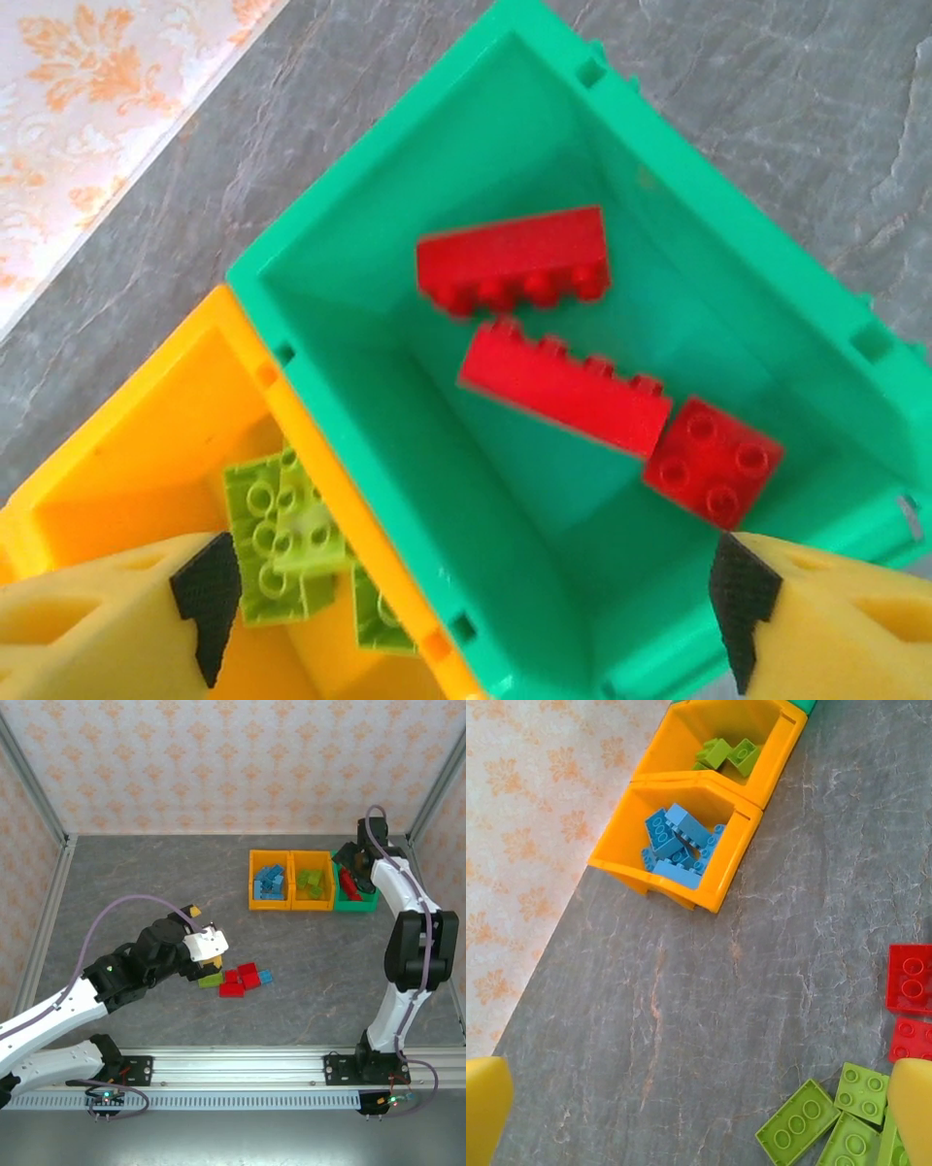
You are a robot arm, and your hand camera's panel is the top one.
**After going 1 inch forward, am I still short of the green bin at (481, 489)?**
yes

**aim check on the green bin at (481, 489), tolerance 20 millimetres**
no

